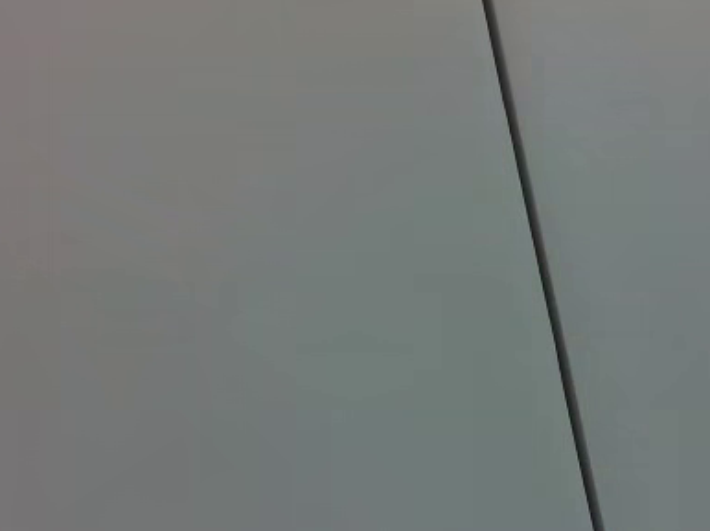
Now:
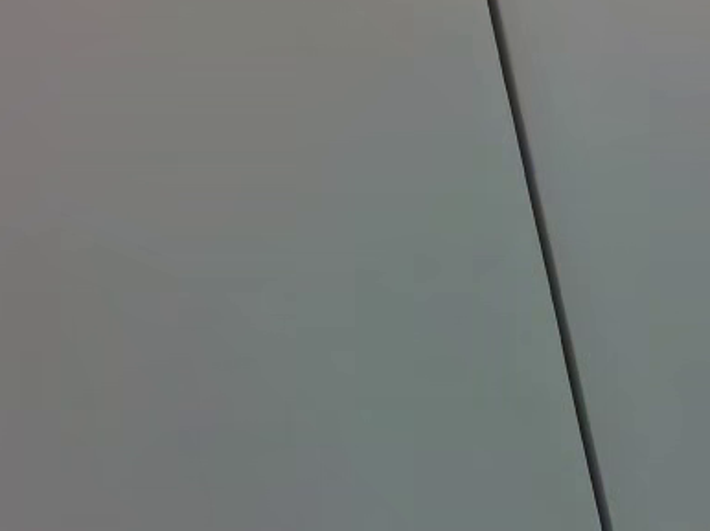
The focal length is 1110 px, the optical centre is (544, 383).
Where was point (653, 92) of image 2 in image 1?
[649, 104]
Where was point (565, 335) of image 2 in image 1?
[560, 344]
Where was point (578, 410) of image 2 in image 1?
[572, 419]
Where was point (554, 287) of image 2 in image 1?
[549, 297]
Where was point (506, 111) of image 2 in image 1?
[503, 121]
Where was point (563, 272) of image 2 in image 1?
[558, 282]
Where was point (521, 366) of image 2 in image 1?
[516, 375]
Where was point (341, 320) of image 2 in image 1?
[337, 329]
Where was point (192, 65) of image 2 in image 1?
[191, 75]
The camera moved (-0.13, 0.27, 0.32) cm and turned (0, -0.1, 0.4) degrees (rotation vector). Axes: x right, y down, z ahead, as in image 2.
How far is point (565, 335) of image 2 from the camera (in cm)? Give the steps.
Match in image 1: (560, 344)
Lens distortion: small
Corrected for the turn = (560, 344) rotated by (0, 0.1, -0.4) degrees = (562, 344)
Parallax in y = 344 − 335 = 9 px, too small to triangulate
Depth ≈ 37.5 cm
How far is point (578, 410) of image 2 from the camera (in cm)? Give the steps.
Match in image 1: (572, 419)
Lens distortion: small
Corrected for the turn = (572, 419) rotated by (0, 0.1, -0.4) degrees = (574, 419)
Parallax in y = 419 − 410 = 9 px, too small to triangulate
Depth ≈ 37.2 cm
